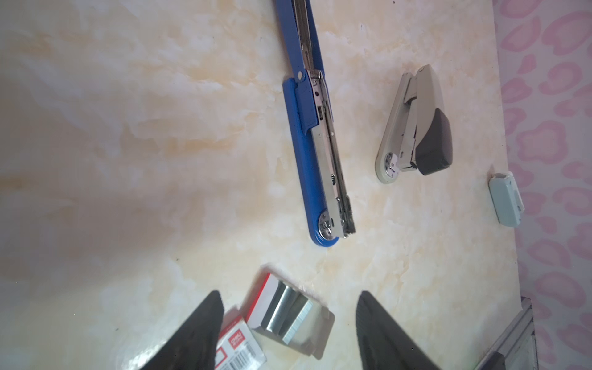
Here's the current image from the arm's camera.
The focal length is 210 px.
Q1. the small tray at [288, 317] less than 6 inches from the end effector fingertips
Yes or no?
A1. yes

